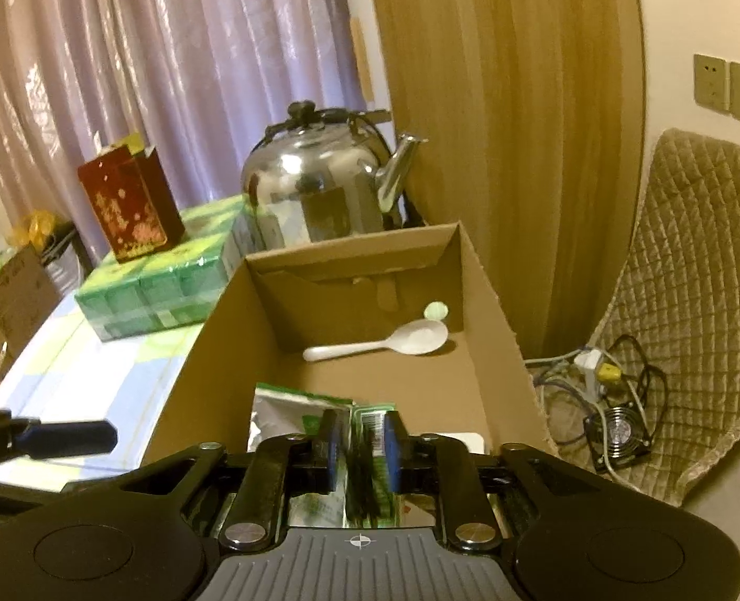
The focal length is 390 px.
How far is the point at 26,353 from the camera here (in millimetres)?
527

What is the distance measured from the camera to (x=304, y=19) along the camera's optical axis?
41.94 inches

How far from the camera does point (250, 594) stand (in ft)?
0.131

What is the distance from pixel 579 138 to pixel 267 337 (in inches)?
23.86

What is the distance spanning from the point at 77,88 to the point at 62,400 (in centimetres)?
133.5

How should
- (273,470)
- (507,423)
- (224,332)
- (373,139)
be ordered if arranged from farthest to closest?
(373,139) > (224,332) > (507,423) > (273,470)

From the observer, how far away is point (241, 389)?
31.4 centimetres

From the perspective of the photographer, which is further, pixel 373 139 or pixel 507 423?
pixel 373 139

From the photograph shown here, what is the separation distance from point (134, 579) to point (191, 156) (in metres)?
1.531

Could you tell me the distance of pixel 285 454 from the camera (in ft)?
0.274

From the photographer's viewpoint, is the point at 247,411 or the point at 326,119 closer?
the point at 247,411

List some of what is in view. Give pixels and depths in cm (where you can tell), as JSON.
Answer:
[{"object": "open cardboard box", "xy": [350, 257], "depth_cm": 35.9}, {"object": "white spoon", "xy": [387, 343], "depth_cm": 40.5}, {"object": "green carton", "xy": [371, 425]}, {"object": "small fan", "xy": [617, 430], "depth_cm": 55.1}, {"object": "silver foil bag", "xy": [287, 414], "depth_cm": 27.3}]

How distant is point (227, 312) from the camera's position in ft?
1.039

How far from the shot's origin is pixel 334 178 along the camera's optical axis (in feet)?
1.583

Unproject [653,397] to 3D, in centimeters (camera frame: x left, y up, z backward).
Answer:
(-51.1, -16.3, -55.4)

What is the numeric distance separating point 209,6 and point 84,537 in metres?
1.534

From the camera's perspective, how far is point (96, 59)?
3.224 ft

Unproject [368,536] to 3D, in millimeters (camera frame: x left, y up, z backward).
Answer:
(0, -37, -55)
